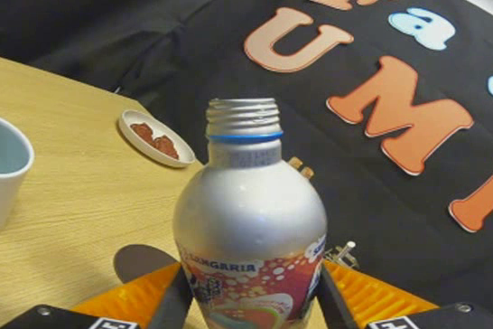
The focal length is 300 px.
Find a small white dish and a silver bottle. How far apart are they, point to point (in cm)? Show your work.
Small white dish: at (155, 138), depth: about 61.3 cm
Silver bottle: at (249, 222), depth: about 10.1 cm
Difference across the image: about 21.3 cm
Depth difference = 61.3 - 10.1 = 51.2 cm
Straight-line distance = sqrt(difference across the image^2 + depth difference^2) = sqrt(21.3^2 + 51.2^2) = 55.5 cm
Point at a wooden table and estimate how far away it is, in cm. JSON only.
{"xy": [67, 222], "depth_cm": 24.5}
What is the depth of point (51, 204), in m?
0.24
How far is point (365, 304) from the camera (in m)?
0.10
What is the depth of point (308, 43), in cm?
80.3
